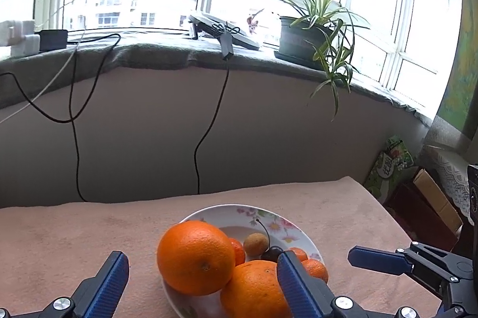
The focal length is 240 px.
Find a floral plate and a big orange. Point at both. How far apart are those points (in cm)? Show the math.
Floral plate: pixel (204, 315), depth ≈ 20.0 cm
Big orange: pixel (195, 252), depth ≈ 17.2 cm
Offset in the image plane ≈ 6.8 cm
Depth offset = 20.0 - 17.2 = 2.8 cm
Total distance = √(offset in the image plane² + depth offset²) = √(6.8² + 2.8²) = 7.4 cm
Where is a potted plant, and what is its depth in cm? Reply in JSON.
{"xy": [316, 36], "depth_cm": 40.8}
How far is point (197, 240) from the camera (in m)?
0.18
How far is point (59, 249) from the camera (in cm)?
24.5
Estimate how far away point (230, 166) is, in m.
0.53
